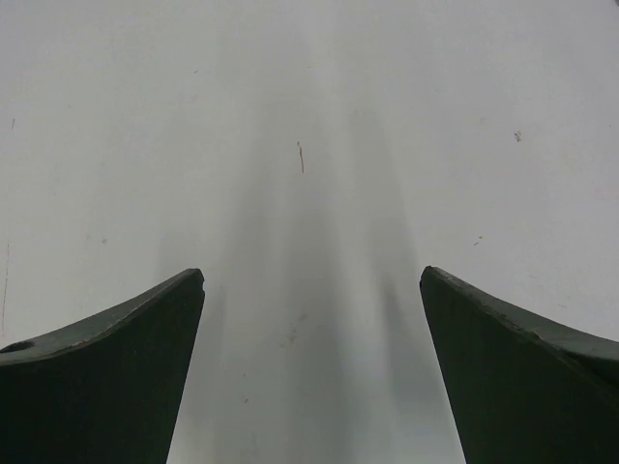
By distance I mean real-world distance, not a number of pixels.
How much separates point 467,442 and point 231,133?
0.228m

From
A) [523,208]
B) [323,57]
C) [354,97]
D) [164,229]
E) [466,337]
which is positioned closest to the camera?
[466,337]

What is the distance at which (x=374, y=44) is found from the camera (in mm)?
285

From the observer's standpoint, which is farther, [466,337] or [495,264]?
[495,264]

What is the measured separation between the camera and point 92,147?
0.903 feet

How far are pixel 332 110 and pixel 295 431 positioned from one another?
200mm

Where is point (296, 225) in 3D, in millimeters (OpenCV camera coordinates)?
(-10, -5, 227)

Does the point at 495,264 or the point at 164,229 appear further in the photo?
the point at 164,229

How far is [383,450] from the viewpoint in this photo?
0.569ft

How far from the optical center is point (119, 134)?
0.910ft

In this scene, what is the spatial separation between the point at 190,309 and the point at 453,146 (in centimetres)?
18.6

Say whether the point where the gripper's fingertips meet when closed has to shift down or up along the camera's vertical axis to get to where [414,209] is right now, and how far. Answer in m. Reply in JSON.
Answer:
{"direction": "up", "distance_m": 0.032}

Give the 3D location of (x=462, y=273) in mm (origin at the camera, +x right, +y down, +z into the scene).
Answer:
(80, 21, 203)

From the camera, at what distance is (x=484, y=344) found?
96mm

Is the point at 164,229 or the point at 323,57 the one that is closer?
the point at 164,229

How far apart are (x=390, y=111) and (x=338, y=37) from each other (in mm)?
86

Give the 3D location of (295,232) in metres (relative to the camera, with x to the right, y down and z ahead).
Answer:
(-0.011, -0.001, 0.225)

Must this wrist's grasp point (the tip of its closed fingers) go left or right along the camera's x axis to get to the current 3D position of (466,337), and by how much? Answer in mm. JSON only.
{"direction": "right", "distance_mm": 45}

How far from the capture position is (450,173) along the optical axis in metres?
0.230

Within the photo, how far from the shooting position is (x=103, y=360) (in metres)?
0.081

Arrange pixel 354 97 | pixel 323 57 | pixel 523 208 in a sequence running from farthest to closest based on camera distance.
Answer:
pixel 323 57 > pixel 354 97 > pixel 523 208

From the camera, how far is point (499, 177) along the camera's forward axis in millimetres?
225

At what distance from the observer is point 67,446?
0.073 meters

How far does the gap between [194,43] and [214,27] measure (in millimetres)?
23

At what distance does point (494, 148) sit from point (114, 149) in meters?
0.260

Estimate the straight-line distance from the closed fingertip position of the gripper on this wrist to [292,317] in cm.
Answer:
6.2

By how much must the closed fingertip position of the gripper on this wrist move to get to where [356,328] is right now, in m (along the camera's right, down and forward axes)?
(0.023, 0.032, 0.048)
